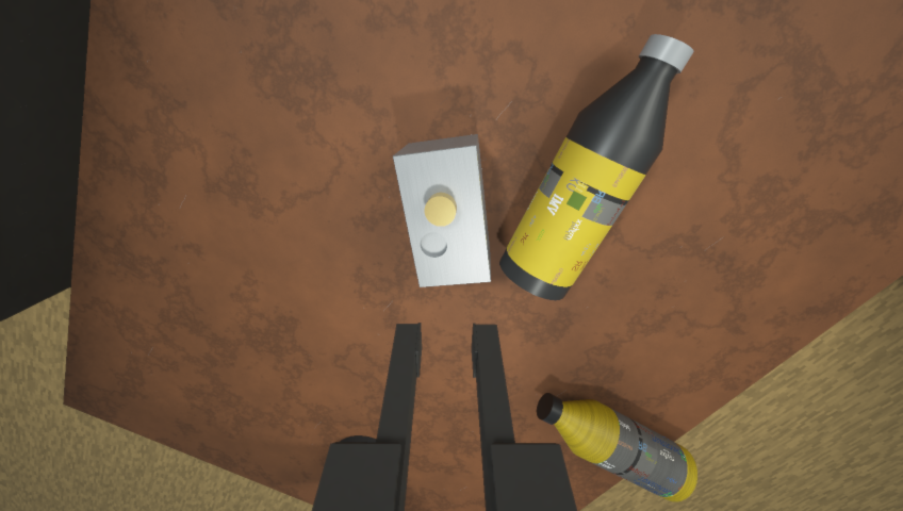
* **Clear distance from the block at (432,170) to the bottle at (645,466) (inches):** 7
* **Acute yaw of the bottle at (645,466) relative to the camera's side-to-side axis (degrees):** 30
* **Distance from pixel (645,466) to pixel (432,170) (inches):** 15
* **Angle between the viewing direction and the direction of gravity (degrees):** 26
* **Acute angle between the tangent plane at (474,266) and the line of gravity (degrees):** 90
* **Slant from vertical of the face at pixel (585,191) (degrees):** 72
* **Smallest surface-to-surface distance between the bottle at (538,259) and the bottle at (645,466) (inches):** 5
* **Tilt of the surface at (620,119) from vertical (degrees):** 53
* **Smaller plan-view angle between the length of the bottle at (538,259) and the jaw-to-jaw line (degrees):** 69
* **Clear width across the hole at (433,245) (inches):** 1
